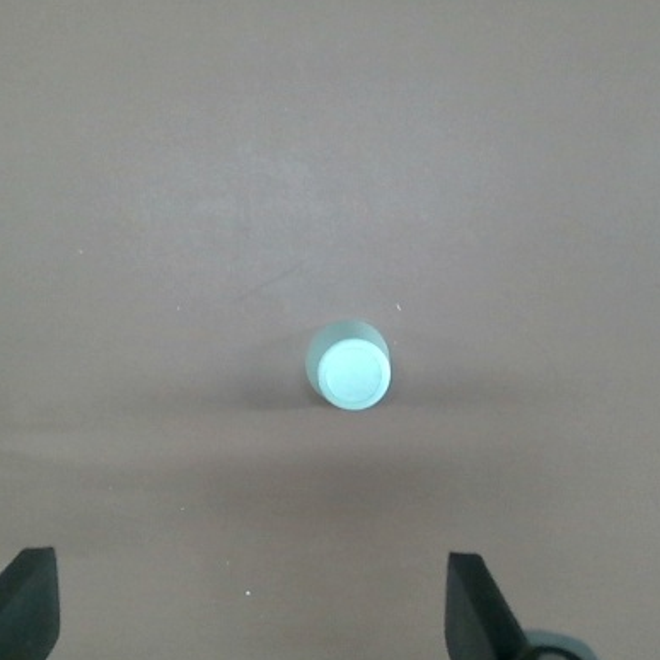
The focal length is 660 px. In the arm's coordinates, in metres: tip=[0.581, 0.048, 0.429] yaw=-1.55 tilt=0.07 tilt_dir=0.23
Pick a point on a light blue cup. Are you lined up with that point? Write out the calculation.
Light blue cup: at (350, 352)
Spot straight below the gripper: (293, 373)
Gap right in the picture ≈ 0.046 m
Gap up in the picture ≈ 0.025 m
Picture right, in the arm's axes = (cos(yaw), sin(yaw)) = (cos(-1.55), sin(-1.55)) = (0.021, -1.000)
Picture up, in the arm's axes = (-sin(yaw), cos(yaw)) = (1.000, 0.021)
Move = gap right × picture right + gap up × picture up = 0.046 × (0.021, -1.000) + 0.025 × (1.000, 0.021) = (0.026, -0.045) m
New position = tip + move = (0.581, 0.048) + (0.026, -0.045) = (0.607, 0.003) m
Length of the move = √(0.026² + (-0.045)²) = 0.052 m
Lined up (within 0.02 m)? 0.052 ≥ 0.02, so no
